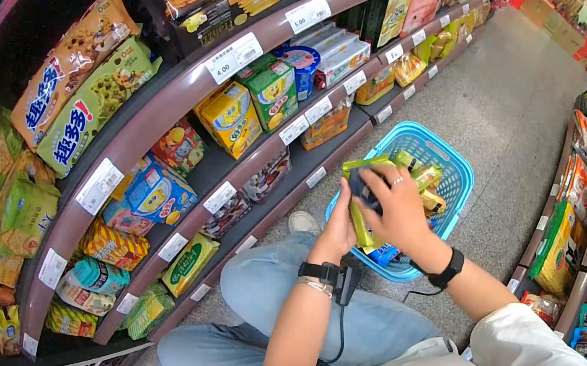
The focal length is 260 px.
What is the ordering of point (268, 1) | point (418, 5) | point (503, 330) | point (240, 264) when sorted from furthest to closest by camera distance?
1. point (418, 5)
2. point (240, 264)
3. point (268, 1)
4. point (503, 330)

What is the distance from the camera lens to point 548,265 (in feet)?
1.809

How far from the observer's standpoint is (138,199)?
1.324 feet

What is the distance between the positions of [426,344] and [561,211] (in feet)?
3.040

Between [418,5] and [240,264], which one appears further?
[418,5]

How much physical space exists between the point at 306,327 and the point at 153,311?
2.122 feet

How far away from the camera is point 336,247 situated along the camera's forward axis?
1.303ft

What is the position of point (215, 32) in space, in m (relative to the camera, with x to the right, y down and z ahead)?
(-0.108, -0.185, 0.275)

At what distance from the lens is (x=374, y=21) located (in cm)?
55.5

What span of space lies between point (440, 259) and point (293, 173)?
590mm

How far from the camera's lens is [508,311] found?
23.6cm

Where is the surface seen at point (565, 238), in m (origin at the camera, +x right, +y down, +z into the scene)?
(1.041, 0.225, 0.567)

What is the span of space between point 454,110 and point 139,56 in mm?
1263

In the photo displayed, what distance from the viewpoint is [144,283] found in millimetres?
542

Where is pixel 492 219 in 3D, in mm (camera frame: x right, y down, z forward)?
(824, 156, 843)

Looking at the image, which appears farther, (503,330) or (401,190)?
(401,190)

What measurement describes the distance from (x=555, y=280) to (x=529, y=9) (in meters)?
2.778

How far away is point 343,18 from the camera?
0.617 meters

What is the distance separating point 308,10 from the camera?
12.92 inches

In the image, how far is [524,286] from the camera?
2.025ft

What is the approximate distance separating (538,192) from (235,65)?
4.661 feet

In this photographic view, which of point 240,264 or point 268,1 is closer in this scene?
point 268,1

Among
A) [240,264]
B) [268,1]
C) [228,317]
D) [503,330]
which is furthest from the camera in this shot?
[228,317]
